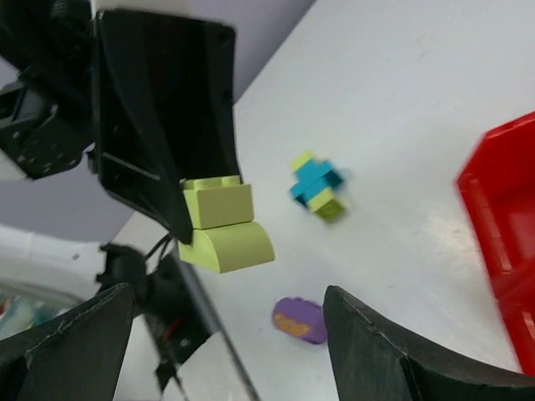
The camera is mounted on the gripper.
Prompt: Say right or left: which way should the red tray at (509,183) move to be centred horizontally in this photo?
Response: Left

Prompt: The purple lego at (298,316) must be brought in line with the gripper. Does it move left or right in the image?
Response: Left

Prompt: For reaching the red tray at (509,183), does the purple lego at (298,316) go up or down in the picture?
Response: Up

